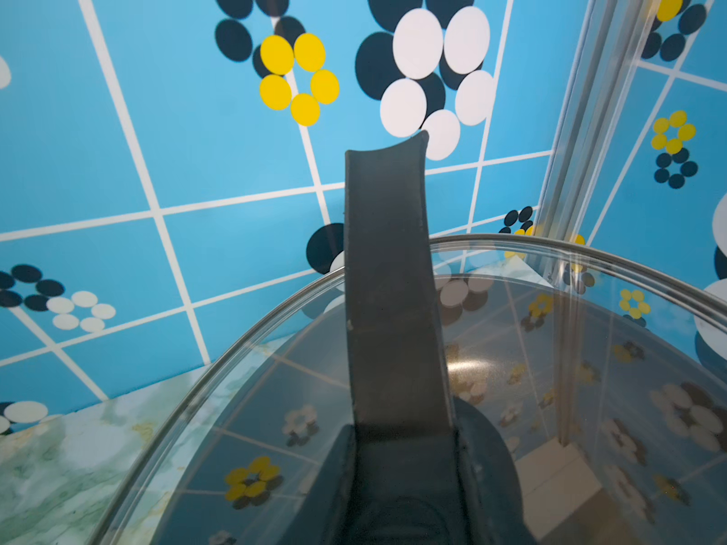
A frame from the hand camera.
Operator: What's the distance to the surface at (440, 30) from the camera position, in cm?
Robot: 23cm
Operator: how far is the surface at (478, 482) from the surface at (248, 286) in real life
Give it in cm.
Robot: 28cm
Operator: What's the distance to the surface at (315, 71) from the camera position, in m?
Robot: 0.23m
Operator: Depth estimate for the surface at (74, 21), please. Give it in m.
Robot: 0.18m
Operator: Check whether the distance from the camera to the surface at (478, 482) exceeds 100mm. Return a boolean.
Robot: false
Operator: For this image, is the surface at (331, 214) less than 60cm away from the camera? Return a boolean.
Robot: true
